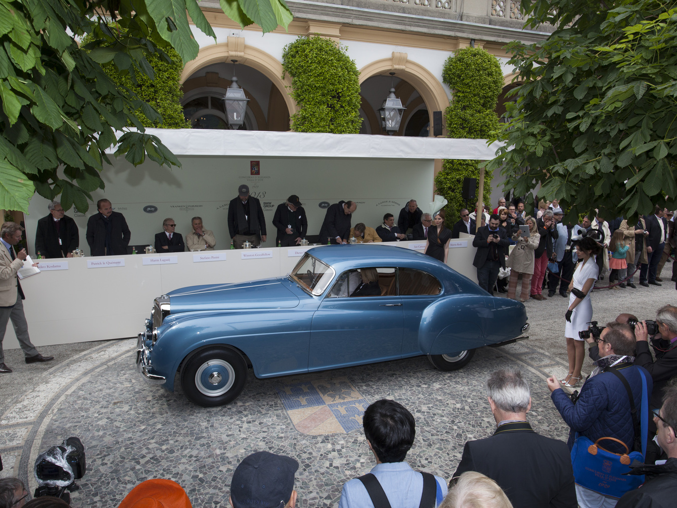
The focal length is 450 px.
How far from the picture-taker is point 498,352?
21.3 feet

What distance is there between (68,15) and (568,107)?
14.2ft

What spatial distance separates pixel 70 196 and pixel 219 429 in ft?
8.82

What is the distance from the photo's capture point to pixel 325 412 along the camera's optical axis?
469cm

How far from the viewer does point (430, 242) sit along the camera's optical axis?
28.9 feet

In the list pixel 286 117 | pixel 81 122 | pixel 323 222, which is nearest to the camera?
pixel 81 122

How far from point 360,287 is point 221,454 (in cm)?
225

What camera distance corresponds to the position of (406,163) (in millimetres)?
11963

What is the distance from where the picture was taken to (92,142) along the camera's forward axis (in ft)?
9.56

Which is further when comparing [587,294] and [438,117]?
[438,117]

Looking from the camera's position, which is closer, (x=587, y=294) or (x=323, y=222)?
(x=587, y=294)

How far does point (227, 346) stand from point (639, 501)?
368 cm

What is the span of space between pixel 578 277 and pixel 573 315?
45cm

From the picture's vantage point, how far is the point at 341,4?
37.1 ft

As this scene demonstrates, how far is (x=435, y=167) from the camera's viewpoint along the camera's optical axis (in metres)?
13.0

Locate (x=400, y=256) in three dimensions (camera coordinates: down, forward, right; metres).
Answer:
(0.03, 5.50, 0.77)

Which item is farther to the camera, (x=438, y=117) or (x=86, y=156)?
(x=438, y=117)

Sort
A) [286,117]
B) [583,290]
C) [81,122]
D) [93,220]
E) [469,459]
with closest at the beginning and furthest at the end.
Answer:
[469,459], [81,122], [583,290], [93,220], [286,117]

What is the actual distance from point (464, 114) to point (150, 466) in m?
11.8

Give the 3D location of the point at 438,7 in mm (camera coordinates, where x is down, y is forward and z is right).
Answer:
(-6930, 12566, 2798)

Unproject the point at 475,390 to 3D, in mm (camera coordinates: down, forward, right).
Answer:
(1602, 5250, 1610)

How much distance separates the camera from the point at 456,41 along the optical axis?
42.0ft

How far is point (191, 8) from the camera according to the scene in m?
1.74
